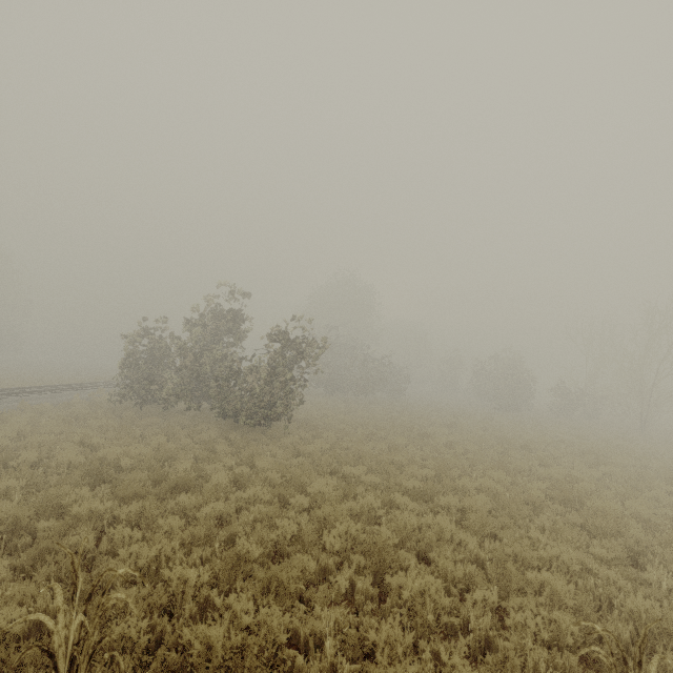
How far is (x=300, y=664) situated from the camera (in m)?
3.81

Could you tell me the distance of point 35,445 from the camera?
10039 millimetres

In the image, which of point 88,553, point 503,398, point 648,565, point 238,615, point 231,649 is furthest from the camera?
point 503,398

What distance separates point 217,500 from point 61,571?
9.84ft

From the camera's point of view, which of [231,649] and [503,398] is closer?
[231,649]

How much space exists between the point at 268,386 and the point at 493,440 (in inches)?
492

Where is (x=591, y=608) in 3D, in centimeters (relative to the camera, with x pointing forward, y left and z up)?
(511, -387, -413)

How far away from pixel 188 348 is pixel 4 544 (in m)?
10.6

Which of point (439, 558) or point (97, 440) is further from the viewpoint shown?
point (97, 440)

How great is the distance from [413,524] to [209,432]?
921cm

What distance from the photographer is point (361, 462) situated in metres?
11.4

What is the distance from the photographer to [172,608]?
185 inches

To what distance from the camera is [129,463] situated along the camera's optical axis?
30.3 ft

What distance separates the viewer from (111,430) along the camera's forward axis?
1310cm

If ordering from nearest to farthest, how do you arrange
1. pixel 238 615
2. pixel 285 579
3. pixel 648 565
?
1. pixel 238 615
2. pixel 285 579
3. pixel 648 565

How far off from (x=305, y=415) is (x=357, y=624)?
1608 cm

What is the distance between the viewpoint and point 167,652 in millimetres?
3750

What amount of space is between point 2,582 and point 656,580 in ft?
32.9

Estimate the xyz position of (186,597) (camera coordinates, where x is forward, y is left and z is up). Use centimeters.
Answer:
(459, 204, -356)

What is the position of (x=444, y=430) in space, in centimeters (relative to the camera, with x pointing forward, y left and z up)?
(1948, -624, -545)

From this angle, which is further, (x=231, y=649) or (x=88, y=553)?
(x=88, y=553)
